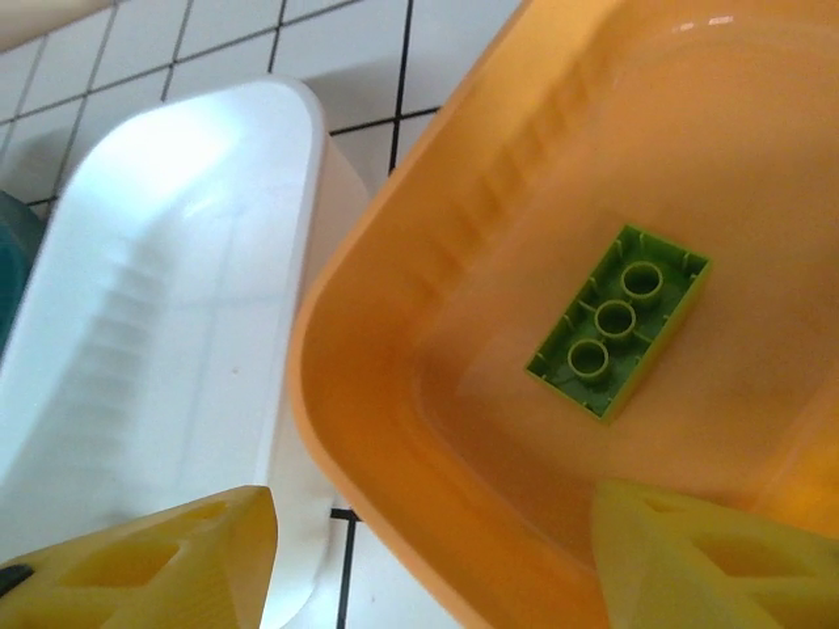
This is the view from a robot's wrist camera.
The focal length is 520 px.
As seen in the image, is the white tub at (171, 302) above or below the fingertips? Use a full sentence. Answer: The white tub at (171, 302) appears above the fingertips in the image.
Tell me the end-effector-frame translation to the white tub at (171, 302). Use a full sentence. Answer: In the gripper's own frame, the offset from the fingertips to the white tub at (171, 302) is 5.7 inches left, 2.0 inches down and 8.0 inches forward.
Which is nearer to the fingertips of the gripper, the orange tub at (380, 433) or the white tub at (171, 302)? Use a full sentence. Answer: Considering the orange tub at (380, 433) and the white tub at (171, 302), the one nearest the gripper tips turns out to be the orange tub.
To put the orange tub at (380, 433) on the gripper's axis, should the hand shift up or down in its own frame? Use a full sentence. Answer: To aim directly at the orange tub at (380, 433), the end effector must shift, in its own frame, down.
